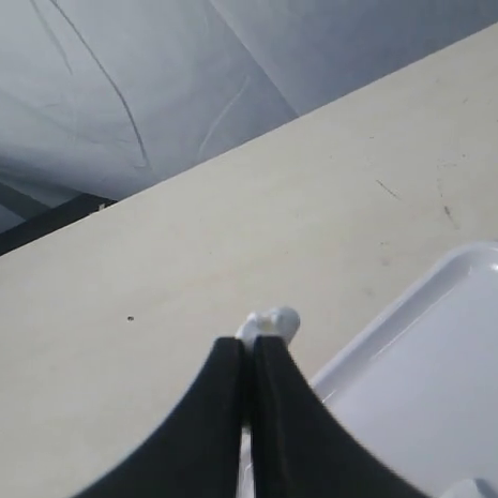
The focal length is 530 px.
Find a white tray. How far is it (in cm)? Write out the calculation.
Position in the image: (469, 382)
Edge pixels: (454, 253), (454, 482)
Size in pixels = 482 - 253 = 229 px
Actual size ≈ 14.3 cm
Distance = focal length × actual size / size in pixels = 530 × 14.3 / 229 = 33.1 cm
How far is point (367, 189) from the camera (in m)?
0.453
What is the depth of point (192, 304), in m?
0.496
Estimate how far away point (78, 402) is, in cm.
50.8
